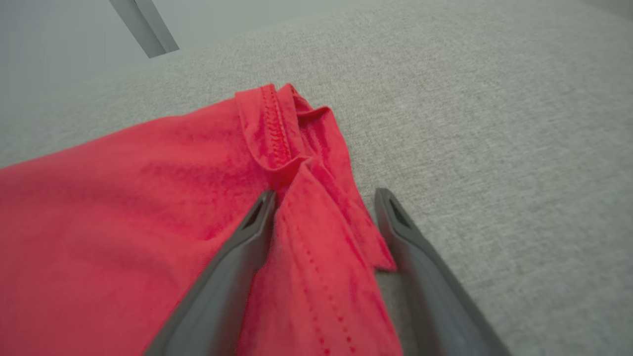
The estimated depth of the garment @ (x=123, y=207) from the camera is 9.9 centimetres.
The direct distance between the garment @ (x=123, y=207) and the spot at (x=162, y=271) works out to 3.5 centimetres.
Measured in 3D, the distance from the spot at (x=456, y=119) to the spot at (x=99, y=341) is 16.7 centimetres.
